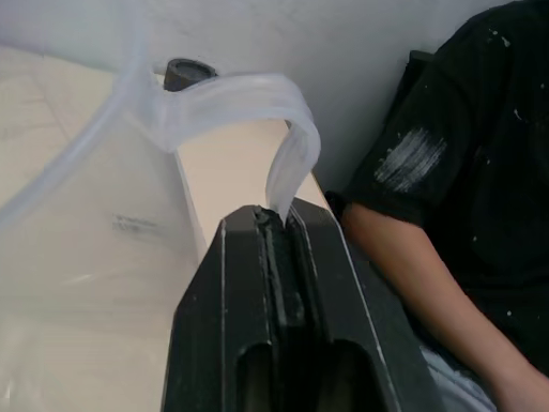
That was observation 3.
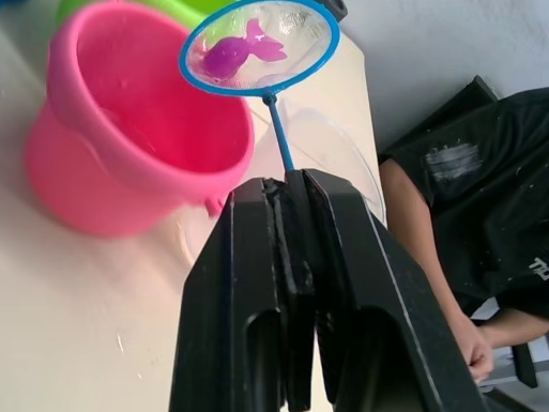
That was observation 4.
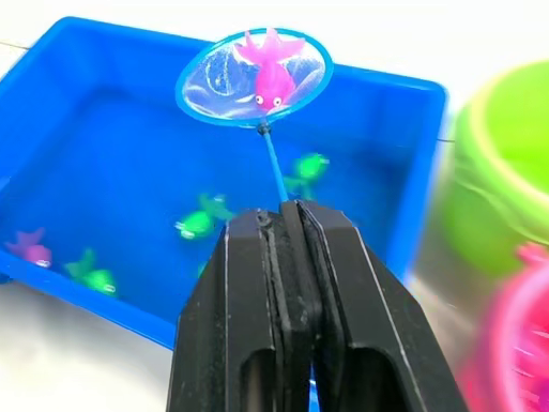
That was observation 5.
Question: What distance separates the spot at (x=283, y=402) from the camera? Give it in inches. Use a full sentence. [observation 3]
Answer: Measured from the camera, the spot at (x=283, y=402) is 2.5 inches away.

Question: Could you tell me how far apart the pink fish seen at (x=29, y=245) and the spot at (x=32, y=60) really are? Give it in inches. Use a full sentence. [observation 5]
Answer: In the real scene, the pink fish seen at (x=29, y=245) and the spot at (x=32, y=60) are separated by 5.1 inches, point to point.

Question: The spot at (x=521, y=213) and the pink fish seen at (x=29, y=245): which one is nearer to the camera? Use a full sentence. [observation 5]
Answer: Of the pink fish seen at (x=29, y=245) and the spot at (x=521, y=213), the one nearer the lens is the spot at (x=521, y=213).

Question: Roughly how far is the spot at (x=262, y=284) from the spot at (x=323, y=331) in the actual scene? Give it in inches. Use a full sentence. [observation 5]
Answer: The direct distance between the spot at (x=262, y=284) and the spot at (x=323, y=331) works out to 0.4 inches.

